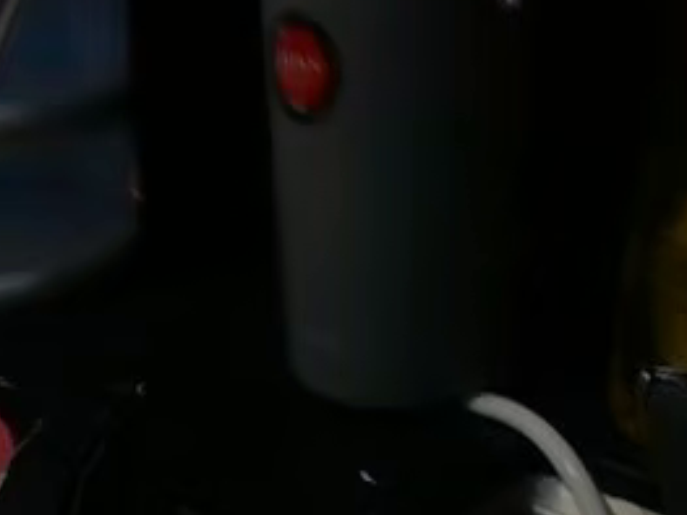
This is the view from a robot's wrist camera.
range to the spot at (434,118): 43.5 centimetres
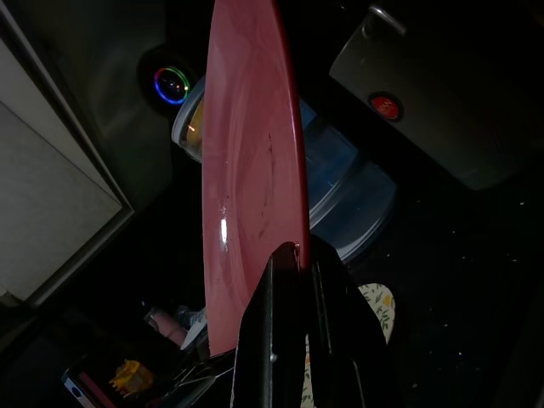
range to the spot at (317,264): 8.3 centimetres
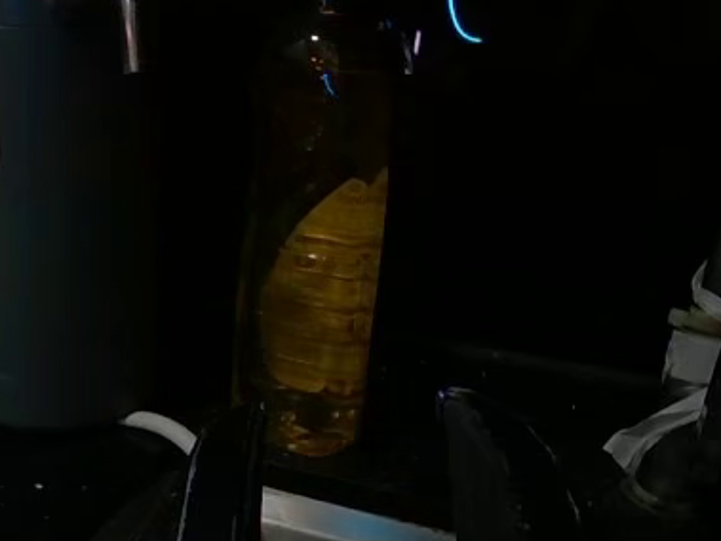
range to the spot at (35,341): 39.3 centimetres
